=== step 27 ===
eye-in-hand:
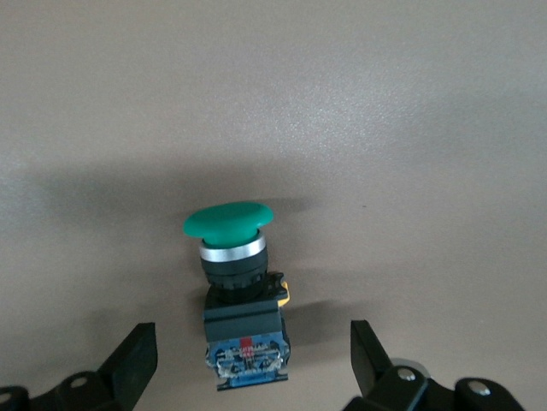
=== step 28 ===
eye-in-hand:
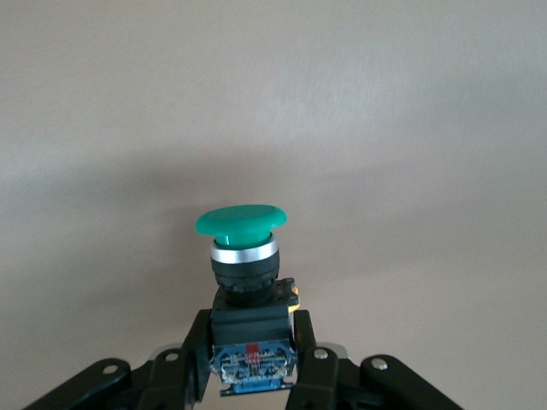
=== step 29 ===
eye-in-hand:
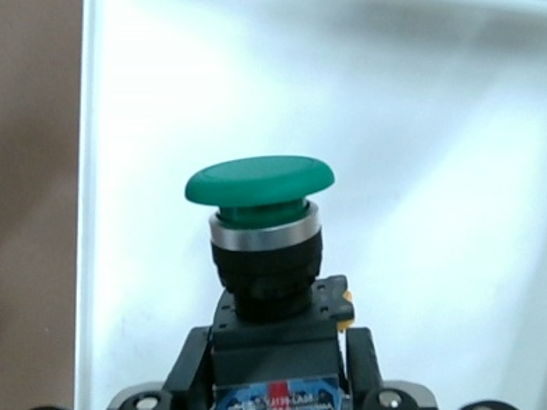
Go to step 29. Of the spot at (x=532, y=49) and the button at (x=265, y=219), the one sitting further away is the spot at (x=532, y=49).
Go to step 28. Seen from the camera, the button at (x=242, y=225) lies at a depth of 14 cm.
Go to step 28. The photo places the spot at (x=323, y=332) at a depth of 26 cm.
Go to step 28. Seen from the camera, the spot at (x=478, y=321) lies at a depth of 26 cm.
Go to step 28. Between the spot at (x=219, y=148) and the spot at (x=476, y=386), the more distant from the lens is the spot at (x=476, y=386).
